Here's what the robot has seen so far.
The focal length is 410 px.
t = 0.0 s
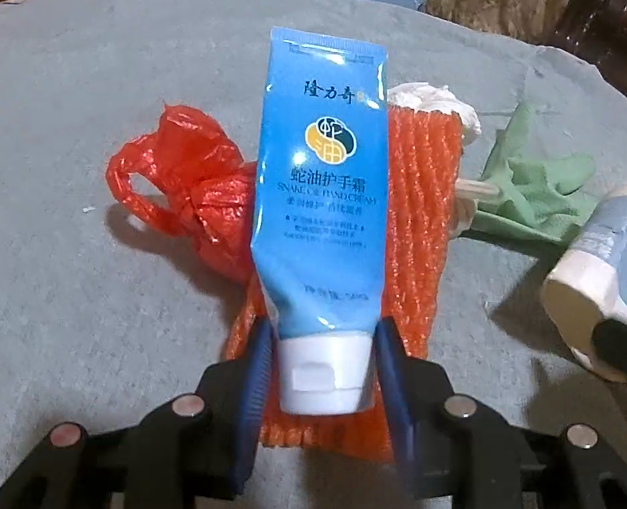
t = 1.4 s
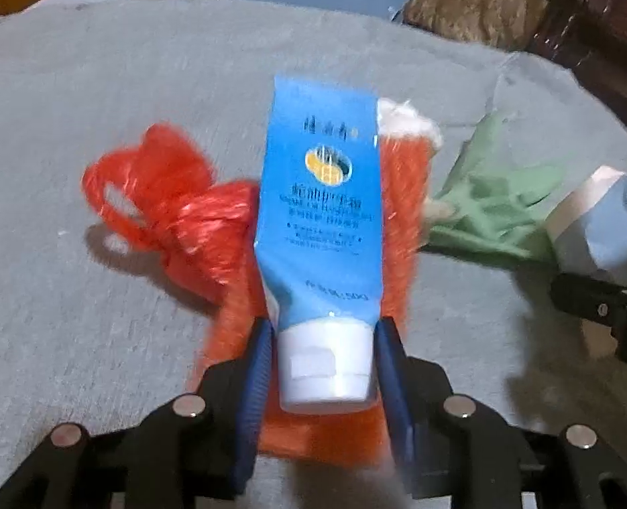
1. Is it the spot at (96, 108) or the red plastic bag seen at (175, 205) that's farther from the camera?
spot at (96, 108)
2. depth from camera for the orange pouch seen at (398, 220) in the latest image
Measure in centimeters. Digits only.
15.1
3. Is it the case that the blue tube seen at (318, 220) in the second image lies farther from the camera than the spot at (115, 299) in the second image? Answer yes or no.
No
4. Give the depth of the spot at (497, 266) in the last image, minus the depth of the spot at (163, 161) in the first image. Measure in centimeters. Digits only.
7.2
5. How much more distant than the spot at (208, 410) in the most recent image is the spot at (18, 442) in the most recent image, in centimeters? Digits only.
4.1
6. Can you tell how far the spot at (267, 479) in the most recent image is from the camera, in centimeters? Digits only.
12.9
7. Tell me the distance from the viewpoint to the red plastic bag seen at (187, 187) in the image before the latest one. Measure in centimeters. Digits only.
13.8
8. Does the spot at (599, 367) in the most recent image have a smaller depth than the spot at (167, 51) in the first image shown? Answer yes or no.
Yes
